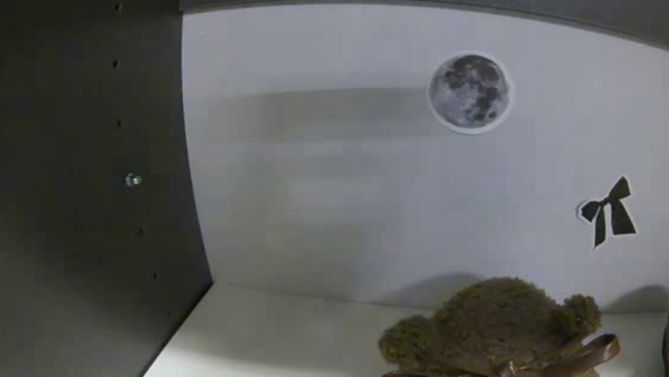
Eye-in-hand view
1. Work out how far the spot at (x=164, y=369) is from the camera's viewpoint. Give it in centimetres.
18.5
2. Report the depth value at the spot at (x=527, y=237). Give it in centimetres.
20.0
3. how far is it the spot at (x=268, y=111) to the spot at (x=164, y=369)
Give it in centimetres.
17.6
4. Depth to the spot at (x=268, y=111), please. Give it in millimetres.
206
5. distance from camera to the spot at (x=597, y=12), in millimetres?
137
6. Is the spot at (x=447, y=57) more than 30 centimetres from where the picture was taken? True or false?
False.
